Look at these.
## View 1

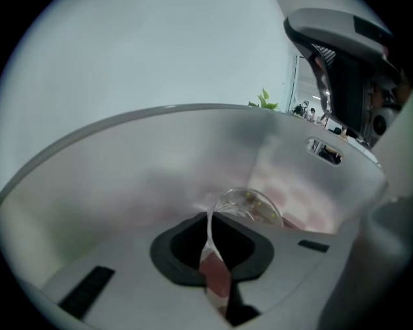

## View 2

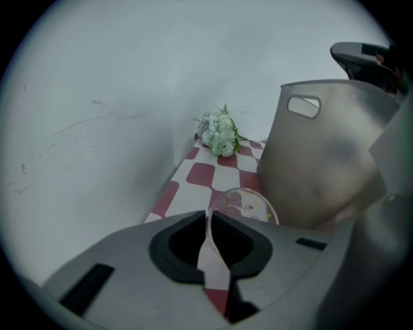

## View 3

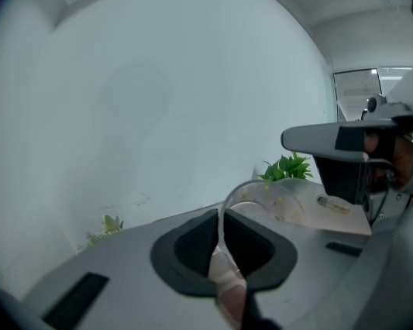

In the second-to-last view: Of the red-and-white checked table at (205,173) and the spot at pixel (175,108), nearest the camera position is the red-and-white checked table at (205,173).
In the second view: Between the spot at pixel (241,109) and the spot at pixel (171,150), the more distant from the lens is the spot at pixel (171,150).
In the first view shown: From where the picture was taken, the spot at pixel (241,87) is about 0.442m away.
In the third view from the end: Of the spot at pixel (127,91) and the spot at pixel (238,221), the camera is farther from the spot at pixel (127,91).
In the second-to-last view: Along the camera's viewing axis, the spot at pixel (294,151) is 0.125m out.
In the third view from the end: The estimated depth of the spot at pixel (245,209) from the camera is 0.131m.
